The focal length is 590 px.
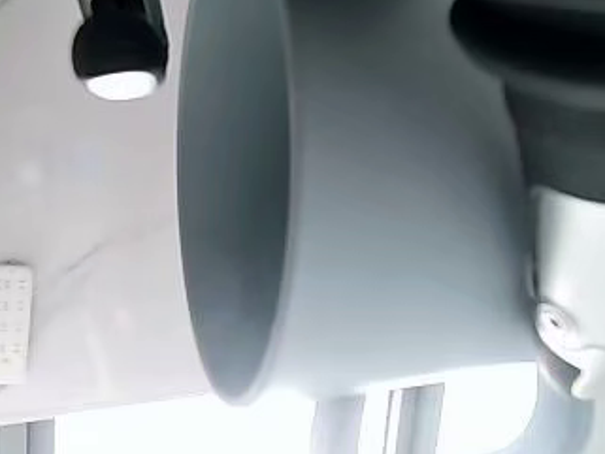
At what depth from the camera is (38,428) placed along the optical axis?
1097mm

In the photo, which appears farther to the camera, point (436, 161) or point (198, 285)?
point (198, 285)

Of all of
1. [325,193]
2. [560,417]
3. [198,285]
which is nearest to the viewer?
[325,193]

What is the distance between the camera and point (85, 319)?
108.8 cm

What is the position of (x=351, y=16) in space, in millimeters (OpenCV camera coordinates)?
(7, -30, 84)

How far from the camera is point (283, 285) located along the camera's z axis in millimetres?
78

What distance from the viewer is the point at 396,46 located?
0.084 m

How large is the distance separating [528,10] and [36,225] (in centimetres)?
108.0

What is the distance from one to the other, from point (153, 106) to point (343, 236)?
1064 millimetres

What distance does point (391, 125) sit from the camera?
3.21 inches

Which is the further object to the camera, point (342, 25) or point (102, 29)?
point (102, 29)

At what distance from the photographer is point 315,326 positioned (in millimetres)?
78

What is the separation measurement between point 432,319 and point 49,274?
1.072 metres

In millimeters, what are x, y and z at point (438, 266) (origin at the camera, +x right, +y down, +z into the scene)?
(19, 6, 83)

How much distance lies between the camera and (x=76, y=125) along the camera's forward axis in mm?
1031

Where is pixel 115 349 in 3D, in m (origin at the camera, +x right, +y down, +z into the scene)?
(-0.349, 0.229, 1.121)

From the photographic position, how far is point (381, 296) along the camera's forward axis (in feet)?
0.263

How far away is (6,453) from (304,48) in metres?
1.208

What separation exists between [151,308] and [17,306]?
0.227 meters

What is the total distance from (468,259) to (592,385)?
0.093 feet

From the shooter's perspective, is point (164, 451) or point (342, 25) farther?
point (164, 451)

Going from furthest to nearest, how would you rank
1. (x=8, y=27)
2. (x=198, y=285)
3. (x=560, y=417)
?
1. (x=8, y=27)
2. (x=198, y=285)
3. (x=560, y=417)

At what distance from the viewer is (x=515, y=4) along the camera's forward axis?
0.060 metres
